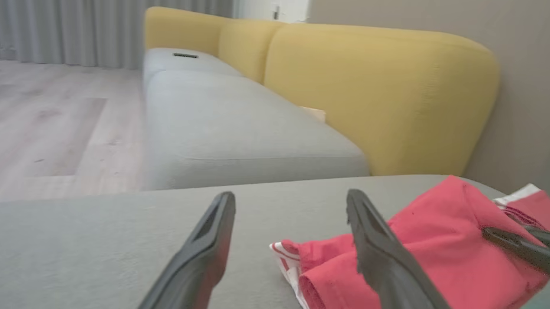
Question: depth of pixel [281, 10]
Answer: Maybe 222.6 cm.

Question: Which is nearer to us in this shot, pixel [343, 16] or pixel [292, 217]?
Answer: pixel [292, 217]

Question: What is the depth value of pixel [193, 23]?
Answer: That's 262.2 cm.

